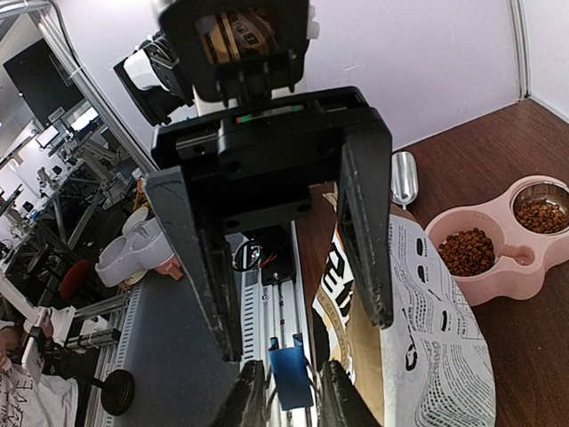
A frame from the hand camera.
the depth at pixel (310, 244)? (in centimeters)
It's roughly 59.8 cm from the lens.
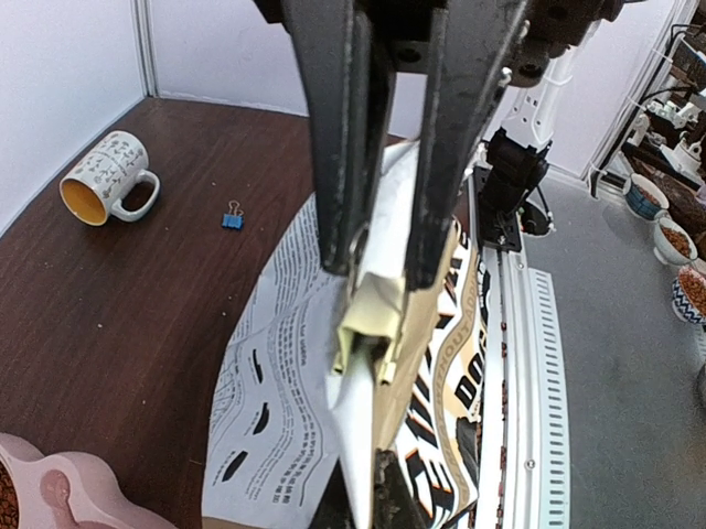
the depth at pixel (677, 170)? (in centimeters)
It's roughly 88.9 cm from the lens.
